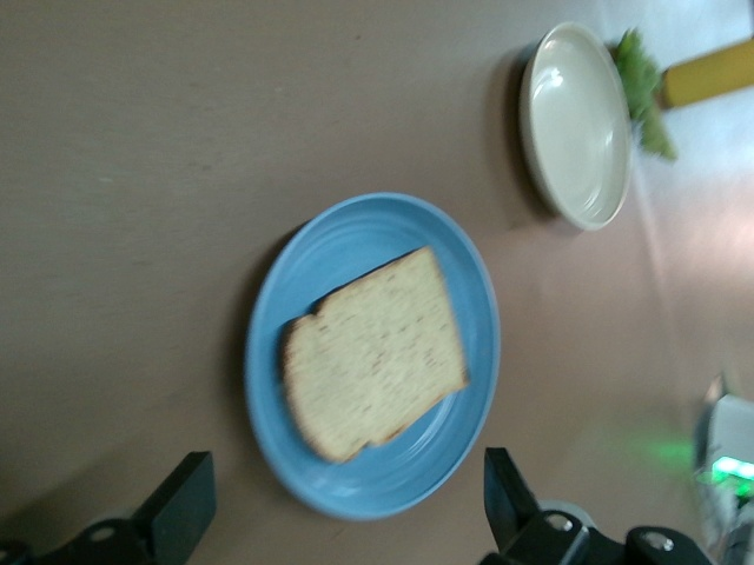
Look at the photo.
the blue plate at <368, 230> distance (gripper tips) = 16.9 cm
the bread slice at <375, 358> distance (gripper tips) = 12.6 cm
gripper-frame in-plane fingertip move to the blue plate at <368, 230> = right by 0.2 cm; up by 8.8 cm
